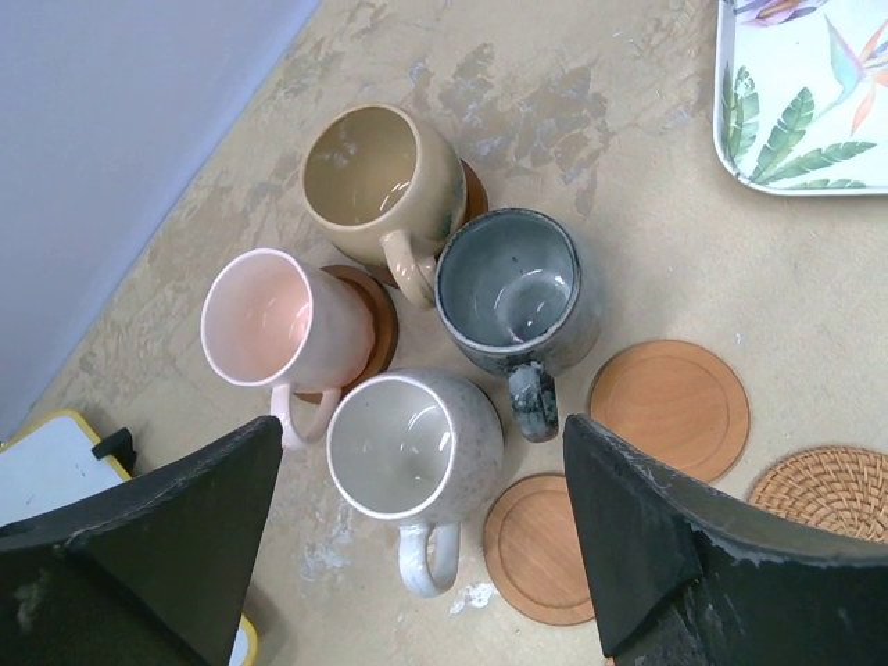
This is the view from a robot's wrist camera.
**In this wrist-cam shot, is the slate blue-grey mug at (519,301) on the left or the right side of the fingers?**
right

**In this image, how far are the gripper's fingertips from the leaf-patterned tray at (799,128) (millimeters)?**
approx. 322 millimeters

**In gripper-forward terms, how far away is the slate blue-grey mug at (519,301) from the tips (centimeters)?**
approx. 17.8 centimeters

